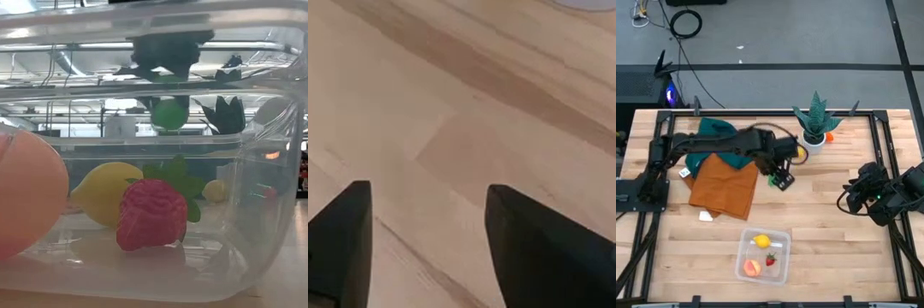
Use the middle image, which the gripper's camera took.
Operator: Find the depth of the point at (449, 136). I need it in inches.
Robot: Around 12.9 inches.
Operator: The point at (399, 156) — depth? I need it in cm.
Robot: The point at (399, 156) sits about 32.5 centimetres away.
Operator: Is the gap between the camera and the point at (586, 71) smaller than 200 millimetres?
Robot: nope
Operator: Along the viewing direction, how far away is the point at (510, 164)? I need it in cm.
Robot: About 32.0 centimetres from the camera.
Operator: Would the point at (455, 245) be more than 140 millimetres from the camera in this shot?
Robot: yep
